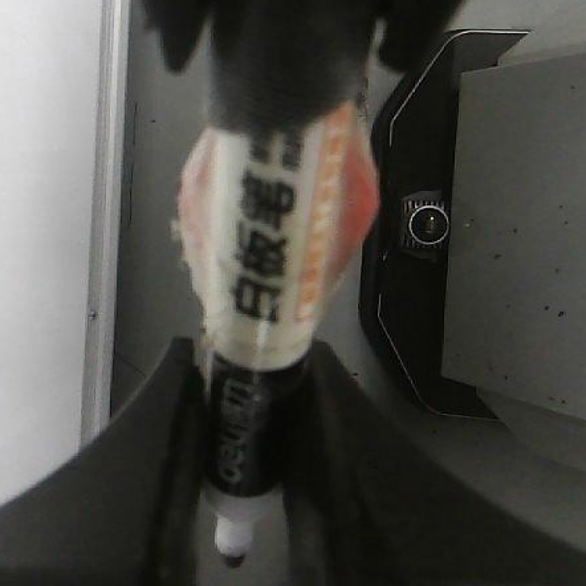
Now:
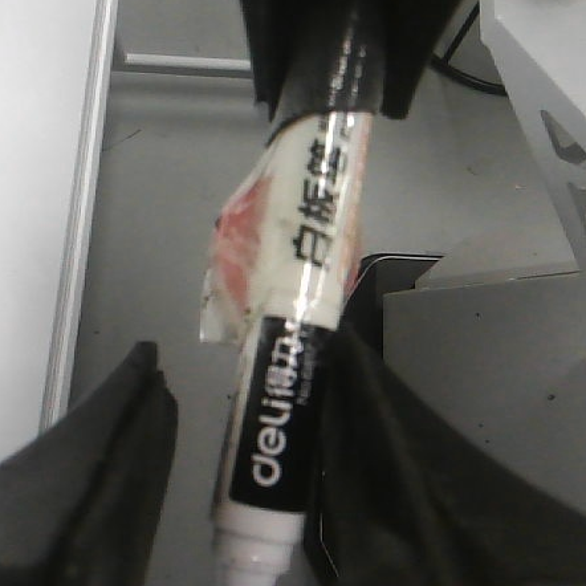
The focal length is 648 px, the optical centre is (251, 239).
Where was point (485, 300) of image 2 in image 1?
[583, 70]
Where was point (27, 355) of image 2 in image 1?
[71, 123]
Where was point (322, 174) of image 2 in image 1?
moved
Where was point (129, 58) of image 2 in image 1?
out of view
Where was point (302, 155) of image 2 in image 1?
moved
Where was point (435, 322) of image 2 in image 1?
[518, 101]
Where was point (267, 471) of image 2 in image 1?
moved
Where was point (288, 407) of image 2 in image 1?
moved
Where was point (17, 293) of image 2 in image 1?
[53, 52]
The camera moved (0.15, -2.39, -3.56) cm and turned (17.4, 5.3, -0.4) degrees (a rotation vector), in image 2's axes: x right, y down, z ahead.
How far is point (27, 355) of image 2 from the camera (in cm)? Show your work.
In image 1: (71, 123)
Lens distortion: small
Without the rotation = (71, 123) rotated by (-17.4, -5.3, 0.4) degrees = (6, 320)
Parallax in y = 320 - 355 = -35 px
Pixels from centre = 320 - 239 = 81 px
Depth = (focal length * move down - pixels from centre * move ahead) / parallax = (648 * (-2.39) - 81 * (-3.56)) / (-35) = (-1548.72 - (-288.36)) / (-35) = -1260.36 / (-35) = 36.0 cm
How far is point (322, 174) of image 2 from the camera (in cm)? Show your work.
In image 1: it moved, so can't triangulate
Depth ~ 11.3 cm
